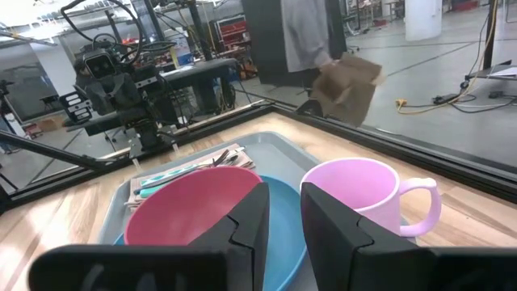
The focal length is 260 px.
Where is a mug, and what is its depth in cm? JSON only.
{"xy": [359, 180], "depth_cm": 27.0}
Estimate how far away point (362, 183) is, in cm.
27.0
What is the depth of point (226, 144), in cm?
60.9
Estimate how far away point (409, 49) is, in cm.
497.4
